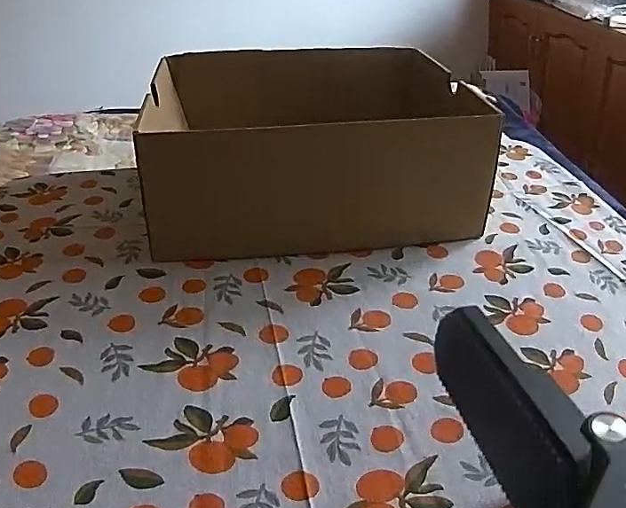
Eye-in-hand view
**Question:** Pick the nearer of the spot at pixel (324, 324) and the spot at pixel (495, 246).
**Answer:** Looks like the spot at pixel (324, 324).

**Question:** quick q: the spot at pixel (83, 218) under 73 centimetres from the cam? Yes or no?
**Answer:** Yes.

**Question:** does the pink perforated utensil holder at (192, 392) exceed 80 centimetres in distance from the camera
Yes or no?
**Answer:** I can't see the pink perforated utensil holder here.

